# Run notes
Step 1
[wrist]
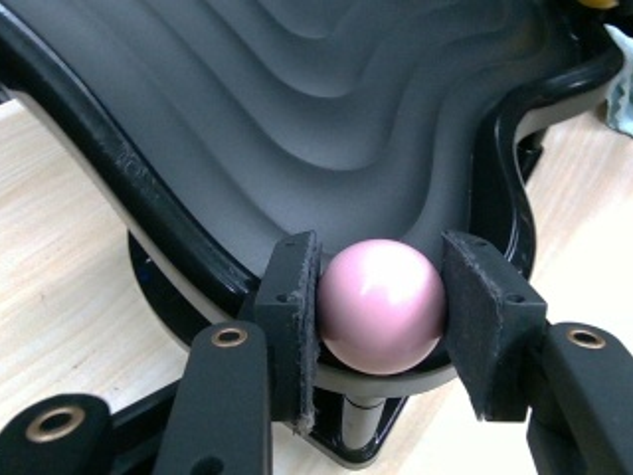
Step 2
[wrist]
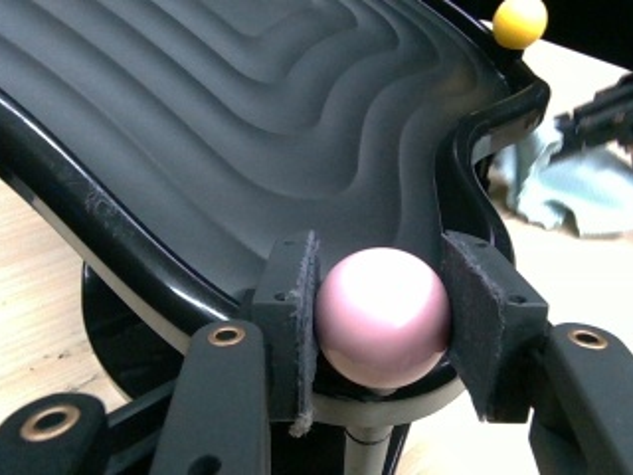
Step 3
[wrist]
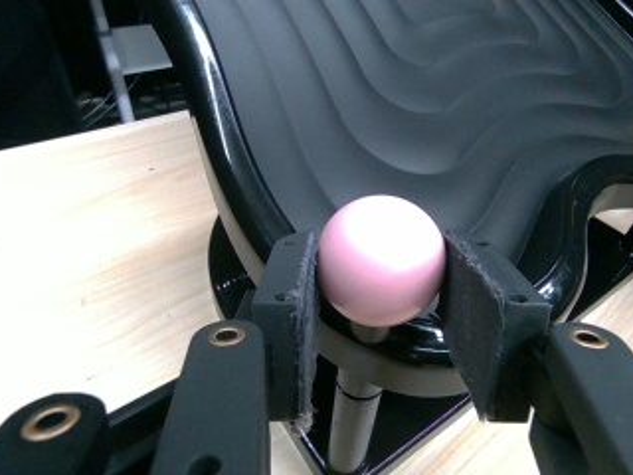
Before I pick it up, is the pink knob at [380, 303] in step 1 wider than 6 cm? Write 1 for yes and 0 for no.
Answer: 0
